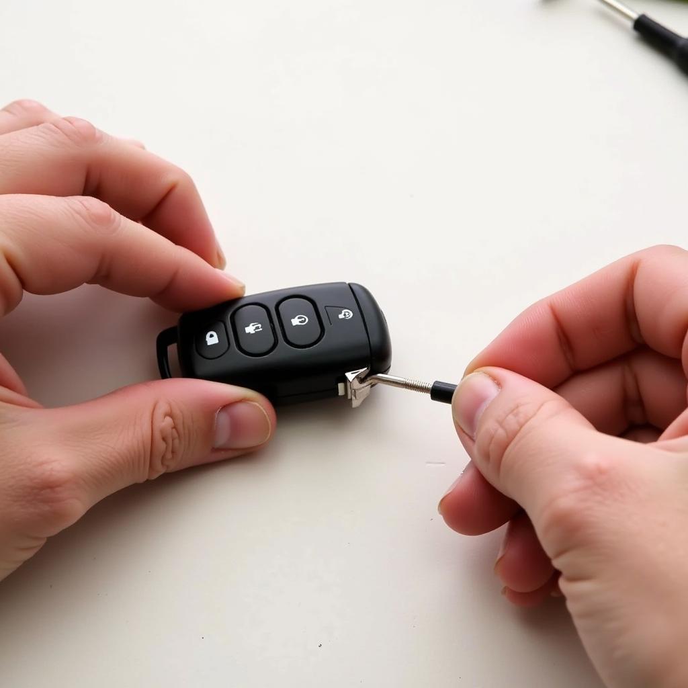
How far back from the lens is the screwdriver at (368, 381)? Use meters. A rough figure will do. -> around 0.30 meters
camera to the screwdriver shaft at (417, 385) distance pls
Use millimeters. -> around 295 millimeters
